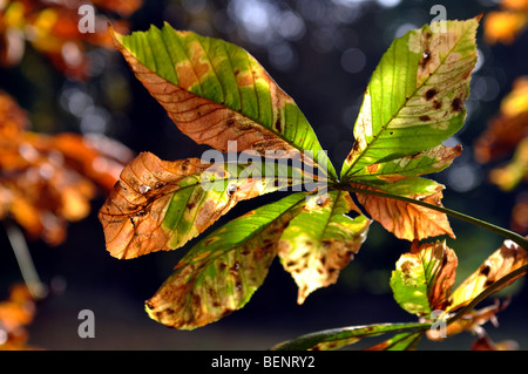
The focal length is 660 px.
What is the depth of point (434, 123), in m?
0.335
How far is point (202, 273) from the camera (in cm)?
36.8
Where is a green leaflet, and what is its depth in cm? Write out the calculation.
Pixel: (218, 94)
Edge pixels: (113, 33), (333, 169)
Size in the image = √((333 - 113)² + (169 - 33)²) = 259 px
Real size ≈ 13.0 cm
Depth = focal length · real size / size in the image = 660 · 13.0 / 259 = 33.1 cm
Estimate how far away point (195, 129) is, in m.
0.334
